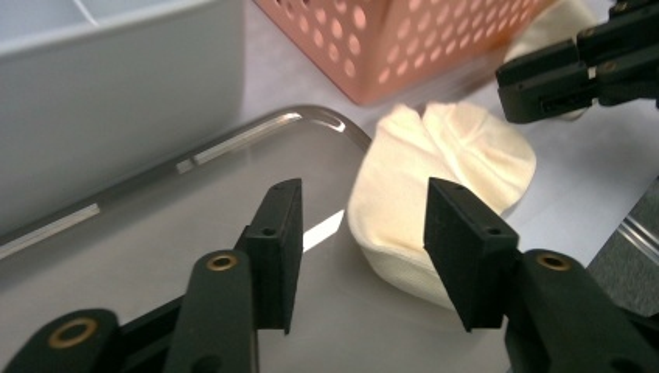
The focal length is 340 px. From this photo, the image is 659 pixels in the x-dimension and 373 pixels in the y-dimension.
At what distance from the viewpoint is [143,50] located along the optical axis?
11.3cm

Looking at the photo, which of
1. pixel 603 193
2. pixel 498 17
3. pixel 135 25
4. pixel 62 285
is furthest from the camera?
pixel 498 17

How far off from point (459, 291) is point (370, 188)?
0.069 metres

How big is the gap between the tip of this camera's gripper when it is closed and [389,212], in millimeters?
26

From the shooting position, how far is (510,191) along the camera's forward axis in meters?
0.175

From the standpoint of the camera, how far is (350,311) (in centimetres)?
14.4

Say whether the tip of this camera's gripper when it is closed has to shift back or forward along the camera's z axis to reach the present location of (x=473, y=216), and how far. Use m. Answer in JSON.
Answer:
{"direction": "back", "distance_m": 0.036}

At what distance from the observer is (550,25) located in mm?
221

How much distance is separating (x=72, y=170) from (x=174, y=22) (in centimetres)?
7.2

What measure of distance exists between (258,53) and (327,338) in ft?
0.577

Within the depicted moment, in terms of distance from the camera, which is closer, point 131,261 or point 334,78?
point 131,261

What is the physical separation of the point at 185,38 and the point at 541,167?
8.08 inches

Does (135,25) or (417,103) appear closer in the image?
(135,25)

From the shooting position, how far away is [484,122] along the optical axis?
0.196 metres

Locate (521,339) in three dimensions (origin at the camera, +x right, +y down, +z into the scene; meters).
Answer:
(0.037, 0.030, 0.066)

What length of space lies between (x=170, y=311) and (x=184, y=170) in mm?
114

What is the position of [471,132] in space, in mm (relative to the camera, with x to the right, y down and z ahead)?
(81, -31, 192)

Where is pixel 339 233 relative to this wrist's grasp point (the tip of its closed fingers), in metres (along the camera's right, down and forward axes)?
(-0.005, 0.015, 0.048)

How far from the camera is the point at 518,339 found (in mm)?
67

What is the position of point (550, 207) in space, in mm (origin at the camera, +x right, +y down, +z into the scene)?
(126, 12, 191)

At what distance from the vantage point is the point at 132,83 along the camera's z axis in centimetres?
12.0

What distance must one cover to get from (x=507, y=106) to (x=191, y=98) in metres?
0.161

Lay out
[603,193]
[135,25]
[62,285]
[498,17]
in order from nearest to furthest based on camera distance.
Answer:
1. [135,25]
2. [62,285]
3. [603,193]
4. [498,17]

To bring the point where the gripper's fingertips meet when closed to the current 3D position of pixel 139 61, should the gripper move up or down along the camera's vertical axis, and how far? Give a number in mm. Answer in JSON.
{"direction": "up", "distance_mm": 51}

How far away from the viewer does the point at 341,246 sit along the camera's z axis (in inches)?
6.23

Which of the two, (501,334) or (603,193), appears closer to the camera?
(501,334)

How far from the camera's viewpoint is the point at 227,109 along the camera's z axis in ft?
0.551
